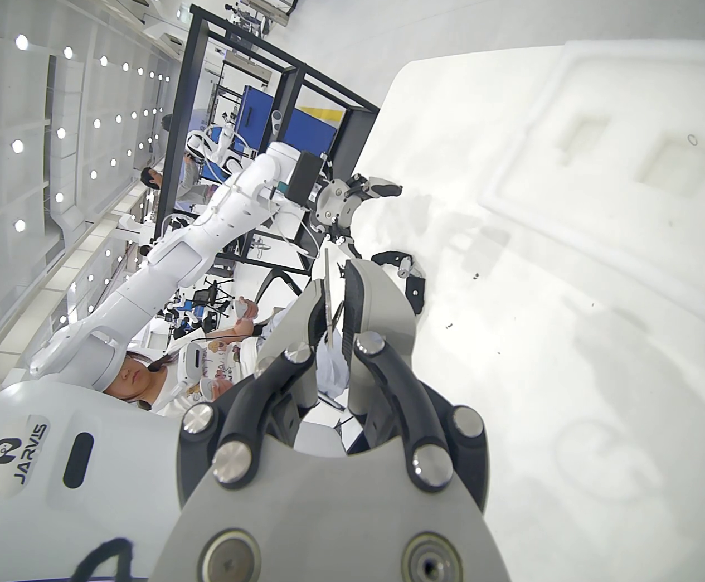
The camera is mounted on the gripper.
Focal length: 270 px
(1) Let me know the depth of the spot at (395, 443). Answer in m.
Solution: It's 0.064 m away.
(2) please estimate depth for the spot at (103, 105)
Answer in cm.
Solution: It's 394.9 cm away.
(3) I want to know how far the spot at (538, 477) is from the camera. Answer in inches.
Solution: 11.0 in or so.
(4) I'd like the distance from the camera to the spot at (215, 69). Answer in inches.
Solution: Somewhere near 157.5 in.
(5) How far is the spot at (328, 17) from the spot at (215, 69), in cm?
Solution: My estimate is 231.4 cm.
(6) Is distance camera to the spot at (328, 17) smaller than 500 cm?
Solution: Yes.
